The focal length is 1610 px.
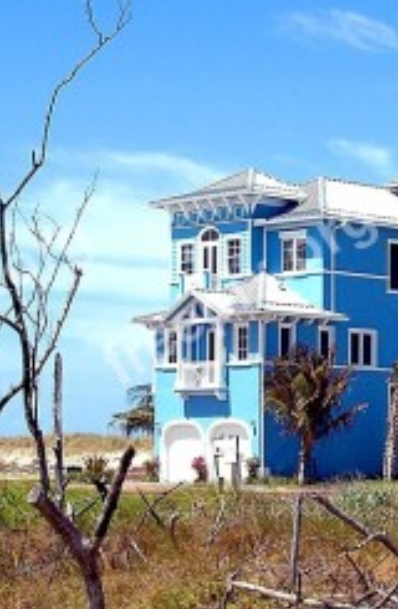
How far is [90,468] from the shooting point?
1140 inches

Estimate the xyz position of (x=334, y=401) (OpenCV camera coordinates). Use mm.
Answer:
(4359, 3120, 51644)

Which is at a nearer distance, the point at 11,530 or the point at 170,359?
the point at 11,530

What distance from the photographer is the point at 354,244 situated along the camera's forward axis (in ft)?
183

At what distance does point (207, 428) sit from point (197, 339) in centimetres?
314

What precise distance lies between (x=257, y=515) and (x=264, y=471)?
32764mm

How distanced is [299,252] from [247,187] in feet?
9.46

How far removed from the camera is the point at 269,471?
5272cm

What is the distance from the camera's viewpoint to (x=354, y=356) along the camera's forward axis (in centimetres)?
5569

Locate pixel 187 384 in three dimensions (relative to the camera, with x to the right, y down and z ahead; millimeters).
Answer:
(-381, 2725, 55161)

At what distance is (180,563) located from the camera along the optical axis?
17.7 metres

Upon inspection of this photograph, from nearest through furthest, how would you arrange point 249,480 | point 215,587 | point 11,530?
point 215,587, point 11,530, point 249,480

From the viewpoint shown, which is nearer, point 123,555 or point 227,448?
point 123,555

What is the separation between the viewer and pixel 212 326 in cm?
5486

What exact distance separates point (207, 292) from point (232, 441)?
5493 millimetres

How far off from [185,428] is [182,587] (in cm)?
4030

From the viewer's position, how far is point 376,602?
13.9 m

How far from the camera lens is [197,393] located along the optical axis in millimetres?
55248

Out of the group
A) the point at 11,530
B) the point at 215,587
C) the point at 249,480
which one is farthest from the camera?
the point at 249,480

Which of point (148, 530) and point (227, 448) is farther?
point (227, 448)

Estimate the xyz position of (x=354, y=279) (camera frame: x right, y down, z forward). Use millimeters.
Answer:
(5381, -863, 55692)

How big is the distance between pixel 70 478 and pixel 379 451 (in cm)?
2012

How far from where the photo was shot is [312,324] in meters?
54.4
